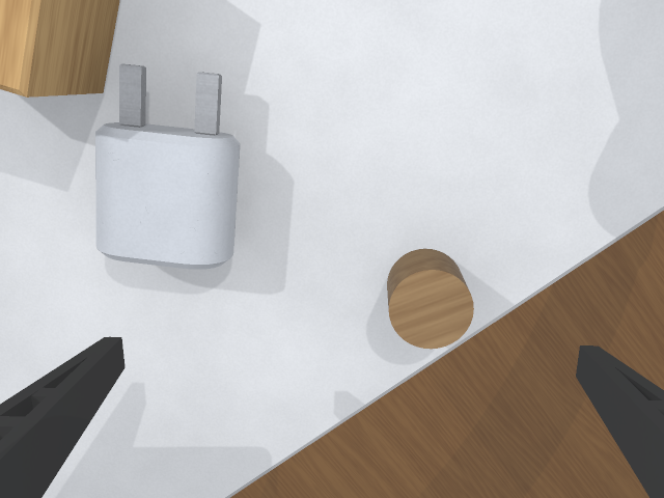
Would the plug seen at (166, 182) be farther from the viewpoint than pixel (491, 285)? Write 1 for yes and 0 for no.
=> 0
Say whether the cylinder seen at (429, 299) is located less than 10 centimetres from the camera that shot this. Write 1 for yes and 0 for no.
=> 0
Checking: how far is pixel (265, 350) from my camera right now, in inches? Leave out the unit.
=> 8.2
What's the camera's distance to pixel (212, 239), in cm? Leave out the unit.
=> 17.6
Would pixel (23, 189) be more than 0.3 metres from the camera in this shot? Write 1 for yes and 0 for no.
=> 0
